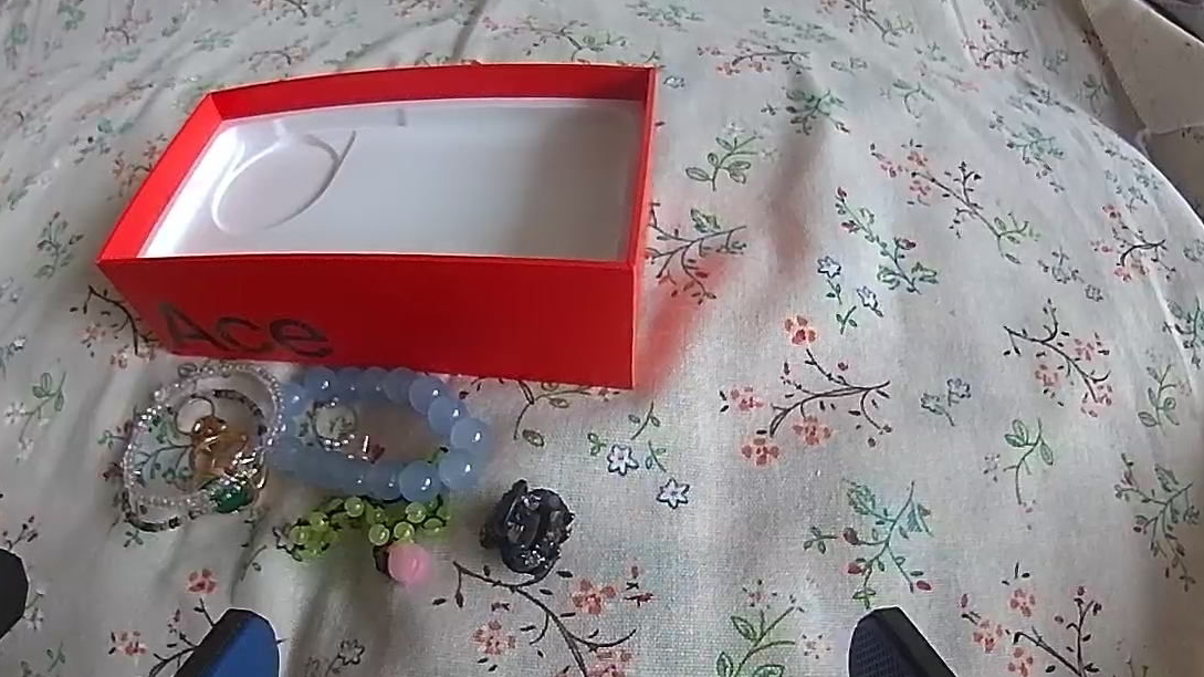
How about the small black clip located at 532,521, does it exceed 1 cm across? yes
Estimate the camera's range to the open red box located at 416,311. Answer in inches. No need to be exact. The camera is 7 in from the open red box located at 416,311.
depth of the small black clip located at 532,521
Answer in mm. Somewhere near 181 mm.
